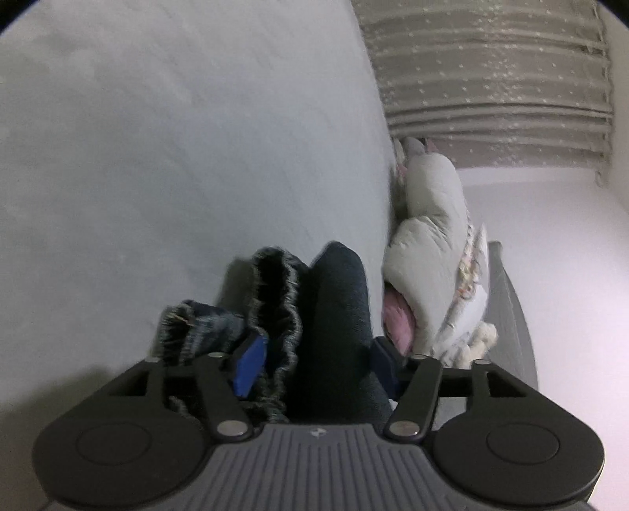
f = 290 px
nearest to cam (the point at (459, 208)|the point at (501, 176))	the point at (459, 208)
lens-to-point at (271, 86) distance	0.28 meters
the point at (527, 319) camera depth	1.32 meters
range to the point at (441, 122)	2.01 meters
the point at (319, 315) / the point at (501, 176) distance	2.84 meters
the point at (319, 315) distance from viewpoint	0.15 meters
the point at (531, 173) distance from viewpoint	2.08 meters
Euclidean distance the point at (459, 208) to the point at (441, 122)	1.51 meters
